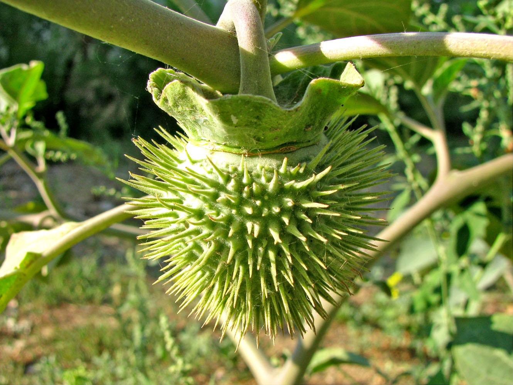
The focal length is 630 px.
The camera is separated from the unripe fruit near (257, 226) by 4.5 inches.
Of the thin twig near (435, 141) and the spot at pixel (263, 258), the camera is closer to the spot at pixel (263, 258).
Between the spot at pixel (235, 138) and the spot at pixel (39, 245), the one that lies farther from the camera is the spot at pixel (39, 245).
